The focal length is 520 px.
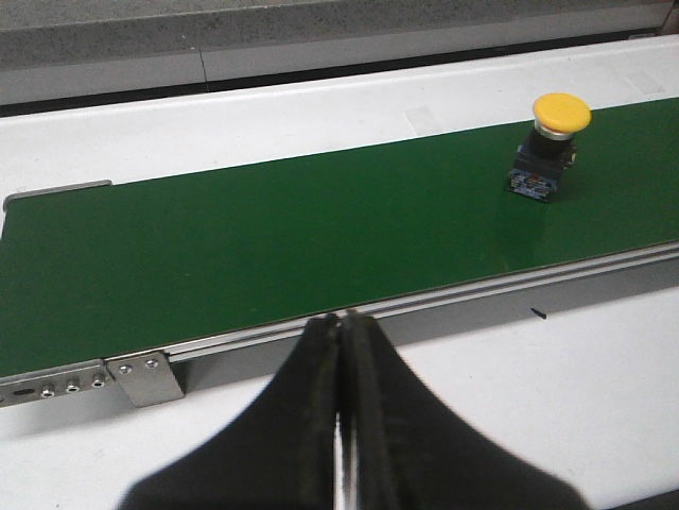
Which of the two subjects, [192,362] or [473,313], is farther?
[473,313]

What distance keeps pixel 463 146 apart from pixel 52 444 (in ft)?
1.24

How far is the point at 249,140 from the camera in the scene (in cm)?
54.8

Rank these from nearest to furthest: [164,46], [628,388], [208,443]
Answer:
1. [208,443]
2. [628,388]
3. [164,46]

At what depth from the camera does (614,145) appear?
44.4 cm

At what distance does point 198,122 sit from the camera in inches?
22.18

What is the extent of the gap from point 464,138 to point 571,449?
9.85 inches

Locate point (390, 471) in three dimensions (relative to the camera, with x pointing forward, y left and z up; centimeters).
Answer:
(6.4, -0.6, -2.9)

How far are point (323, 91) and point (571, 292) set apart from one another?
1.125ft

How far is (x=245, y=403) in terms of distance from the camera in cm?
37.3

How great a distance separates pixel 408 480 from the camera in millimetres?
61

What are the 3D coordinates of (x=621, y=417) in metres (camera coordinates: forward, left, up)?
(0.369, -0.198, -0.130)

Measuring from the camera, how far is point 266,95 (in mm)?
596

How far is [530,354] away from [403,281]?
0.13 m

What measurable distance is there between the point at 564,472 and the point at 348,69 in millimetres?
468

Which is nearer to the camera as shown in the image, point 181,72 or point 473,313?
point 473,313

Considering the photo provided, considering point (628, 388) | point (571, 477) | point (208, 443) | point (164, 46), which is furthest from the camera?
point (164, 46)

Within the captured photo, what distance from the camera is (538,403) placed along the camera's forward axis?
1.231 feet

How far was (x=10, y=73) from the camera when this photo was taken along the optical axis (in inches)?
20.89

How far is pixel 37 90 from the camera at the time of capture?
55.4 cm

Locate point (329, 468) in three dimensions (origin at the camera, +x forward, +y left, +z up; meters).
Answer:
(0.076, 0.002, -0.034)

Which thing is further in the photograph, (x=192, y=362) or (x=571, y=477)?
(x=192, y=362)

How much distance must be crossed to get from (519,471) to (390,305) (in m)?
0.29
